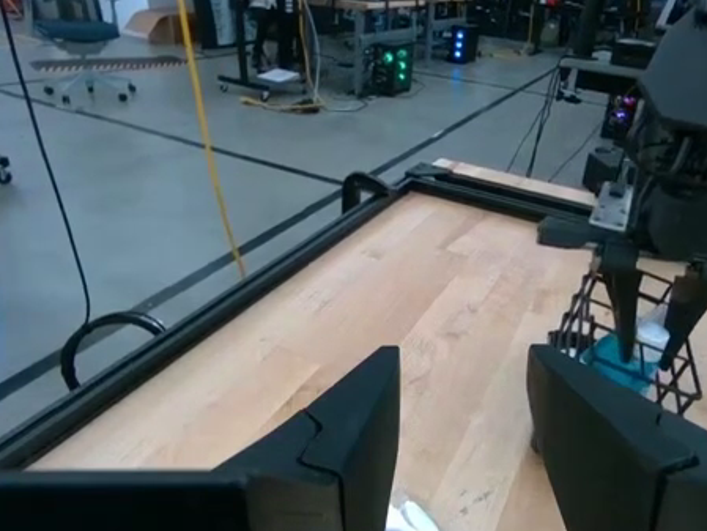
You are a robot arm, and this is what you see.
From the viewpoint of this photo, pixel column 169, row 177 is 297.0 cm away.
In camera coordinates, pixel column 322, row 361 has a depth of 45.4 cm.
Measured from the camera, the farther of pixel column 71, row 112 and pixel column 539, row 506 is pixel column 71, row 112.
Pixel column 479, row 314 lies at a distance from pixel column 518, row 263 of about 12.4 cm.
Seen from the camera, pixel column 518, row 263 lies at a depth of 60.5 cm.
The distance from the camera to pixel column 479, row 314 is 51.8 cm.
In this image, the depth of pixel column 270, row 306 is roughly 52.5 cm.
